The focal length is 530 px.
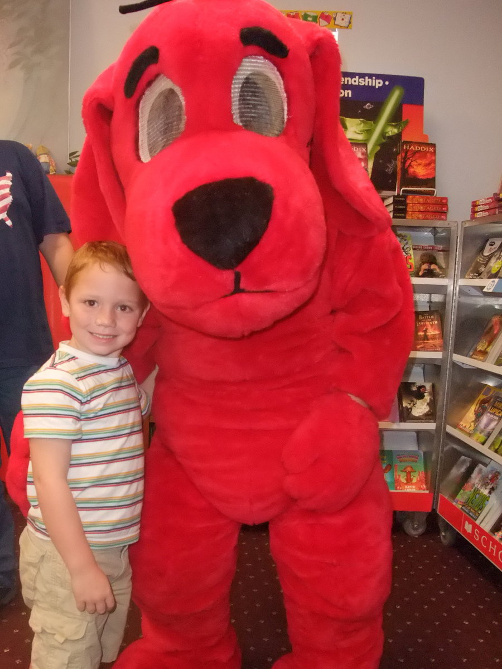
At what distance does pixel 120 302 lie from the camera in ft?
2.99

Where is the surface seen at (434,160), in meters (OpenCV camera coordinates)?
(0.75, -0.71, 2.15)

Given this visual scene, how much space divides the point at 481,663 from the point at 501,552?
1.26ft

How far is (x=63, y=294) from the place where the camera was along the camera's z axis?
946 mm

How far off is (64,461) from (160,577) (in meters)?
0.29

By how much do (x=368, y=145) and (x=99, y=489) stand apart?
1.77 m

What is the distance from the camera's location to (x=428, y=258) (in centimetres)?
215

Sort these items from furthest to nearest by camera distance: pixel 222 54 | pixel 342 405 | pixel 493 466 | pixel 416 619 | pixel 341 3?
pixel 341 3 > pixel 493 466 > pixel 416 619 > pixel 342 405 > pixel 222 54

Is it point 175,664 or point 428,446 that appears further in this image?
point 428,446

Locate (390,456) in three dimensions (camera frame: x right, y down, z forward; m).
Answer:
(0.59, 0.52, 2.24)

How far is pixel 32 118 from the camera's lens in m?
2.45

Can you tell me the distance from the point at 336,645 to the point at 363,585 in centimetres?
15

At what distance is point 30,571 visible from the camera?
922 millimetres

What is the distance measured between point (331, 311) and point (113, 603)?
0.62 meters

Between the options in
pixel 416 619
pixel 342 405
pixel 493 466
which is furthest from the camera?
pixel 493 466

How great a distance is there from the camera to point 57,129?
2.49 meters

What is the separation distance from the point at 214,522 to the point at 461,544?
147cm

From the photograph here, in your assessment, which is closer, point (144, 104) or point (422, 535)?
point (144, 104)

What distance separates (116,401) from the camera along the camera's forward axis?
0.92 meters

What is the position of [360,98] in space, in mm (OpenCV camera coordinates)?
(457, -986, 2193)

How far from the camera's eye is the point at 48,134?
2479 mm

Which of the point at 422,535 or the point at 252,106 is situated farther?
the point at 422,535

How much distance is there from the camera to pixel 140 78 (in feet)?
2.57
